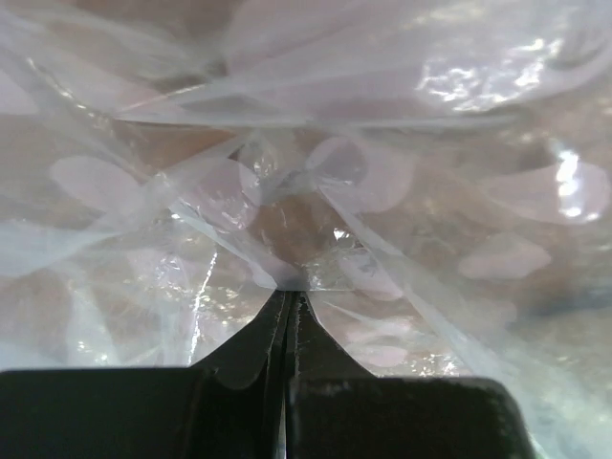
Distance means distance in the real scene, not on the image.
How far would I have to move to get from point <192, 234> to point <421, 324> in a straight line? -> I'd say 8.0 cm.
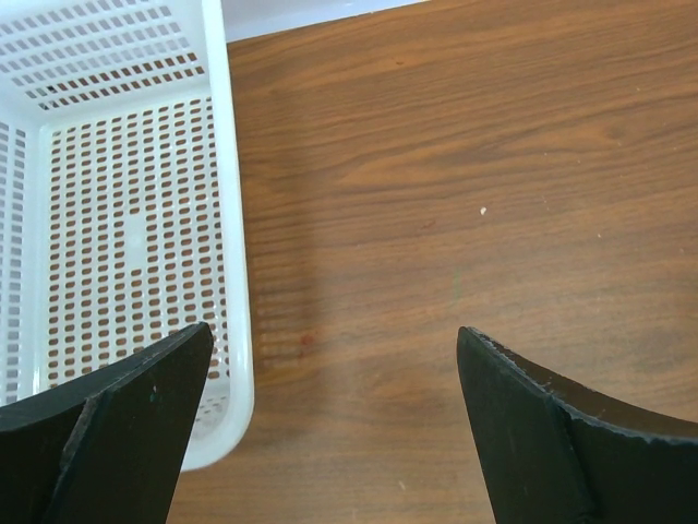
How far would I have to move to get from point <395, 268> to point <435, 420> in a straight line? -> I'd say 11.9 cm.
